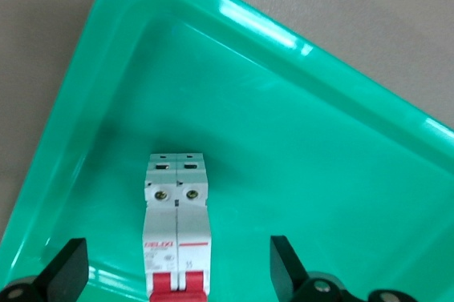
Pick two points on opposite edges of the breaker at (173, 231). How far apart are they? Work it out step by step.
Physical span ≈ 3.5 cm
Endpoints: (143, 231), (210, 231)
Span in the image = 210 − 143 = 67 px
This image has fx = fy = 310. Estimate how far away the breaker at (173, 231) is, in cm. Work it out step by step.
Depth = focal length × physical span ÷ span in the image = 310 × 3.5 ÷ 67 = 16.2 cm
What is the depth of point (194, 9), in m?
0.160
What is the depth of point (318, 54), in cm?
16.8
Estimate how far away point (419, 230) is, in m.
0.250
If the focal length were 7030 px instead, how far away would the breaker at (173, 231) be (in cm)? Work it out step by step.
Depth = focal length × physical span ÷ span in the image = 7030 × 3.5 ÷ 67 = 367.2 cm
